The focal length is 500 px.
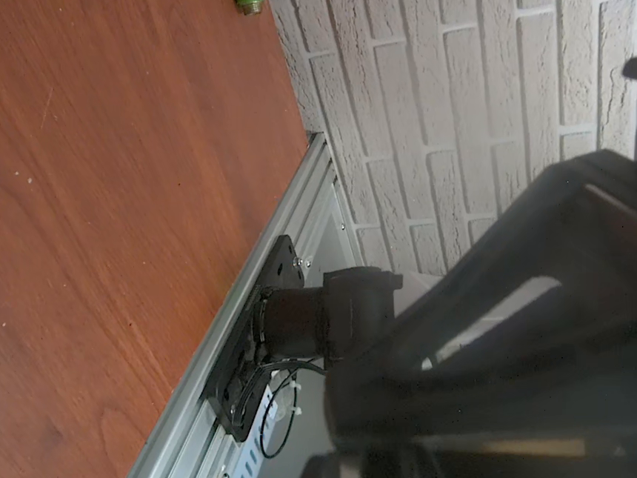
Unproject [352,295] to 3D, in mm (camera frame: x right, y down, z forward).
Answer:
(31, 44, 433)

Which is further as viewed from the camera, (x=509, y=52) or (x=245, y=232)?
(x=509, y=52)

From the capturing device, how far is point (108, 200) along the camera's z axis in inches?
13.21

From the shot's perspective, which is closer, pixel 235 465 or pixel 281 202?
pixel 235 465

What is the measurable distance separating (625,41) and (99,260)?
1.868 feet

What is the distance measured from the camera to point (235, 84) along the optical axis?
0.486 m

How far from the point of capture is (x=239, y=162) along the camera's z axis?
0.487 meters

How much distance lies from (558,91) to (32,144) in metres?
0.551

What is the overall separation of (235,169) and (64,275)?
8.14 inches

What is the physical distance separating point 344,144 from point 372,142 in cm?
4.1

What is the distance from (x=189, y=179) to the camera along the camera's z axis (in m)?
0.415

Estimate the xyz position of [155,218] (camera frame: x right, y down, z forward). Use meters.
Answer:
(-0.116, -0.015, 0.376)

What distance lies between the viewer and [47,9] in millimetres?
295

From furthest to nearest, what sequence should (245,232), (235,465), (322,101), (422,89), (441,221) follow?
(441,221) > (322,101) > (422,89) > (245,232) > (235,465)

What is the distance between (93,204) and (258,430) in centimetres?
25.4

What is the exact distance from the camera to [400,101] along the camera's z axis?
642mm

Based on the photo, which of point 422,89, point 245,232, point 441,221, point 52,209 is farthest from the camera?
point 441,221

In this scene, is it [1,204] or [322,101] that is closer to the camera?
[1,204]

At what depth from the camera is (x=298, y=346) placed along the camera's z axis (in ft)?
1.541

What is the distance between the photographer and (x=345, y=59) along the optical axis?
628 mm

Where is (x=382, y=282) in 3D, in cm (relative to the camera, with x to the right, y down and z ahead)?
(5.6, 3.4, 42.9)

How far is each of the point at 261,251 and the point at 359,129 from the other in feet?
0.834

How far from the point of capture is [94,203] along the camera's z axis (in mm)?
325
